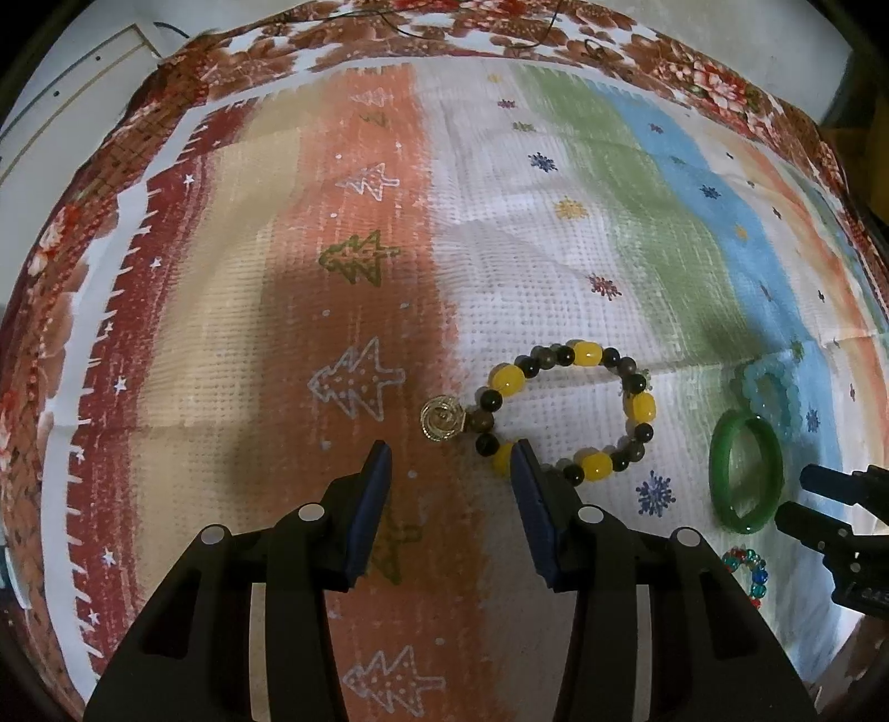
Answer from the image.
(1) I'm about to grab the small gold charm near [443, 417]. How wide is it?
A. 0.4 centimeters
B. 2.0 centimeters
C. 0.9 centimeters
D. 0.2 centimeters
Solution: B
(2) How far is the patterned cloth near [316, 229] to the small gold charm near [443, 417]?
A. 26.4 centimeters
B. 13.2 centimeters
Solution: B
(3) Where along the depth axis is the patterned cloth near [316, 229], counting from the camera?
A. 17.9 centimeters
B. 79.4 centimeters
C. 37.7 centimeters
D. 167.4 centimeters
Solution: A
